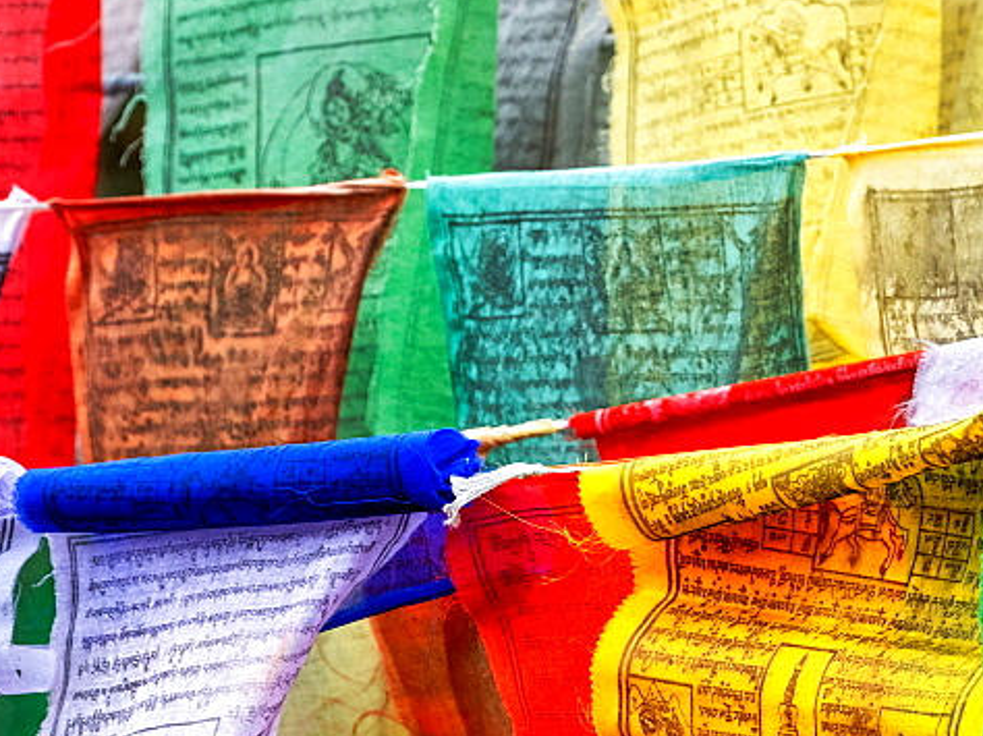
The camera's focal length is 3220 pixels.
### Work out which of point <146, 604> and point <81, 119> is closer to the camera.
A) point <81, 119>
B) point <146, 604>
B

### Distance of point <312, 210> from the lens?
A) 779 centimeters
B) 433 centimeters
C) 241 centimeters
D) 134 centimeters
C

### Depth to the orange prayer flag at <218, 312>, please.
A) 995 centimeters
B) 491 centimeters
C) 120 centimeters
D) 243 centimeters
D

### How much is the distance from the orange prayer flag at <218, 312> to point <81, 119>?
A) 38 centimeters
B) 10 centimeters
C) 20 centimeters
A

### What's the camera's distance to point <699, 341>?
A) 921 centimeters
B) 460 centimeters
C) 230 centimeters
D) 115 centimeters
C

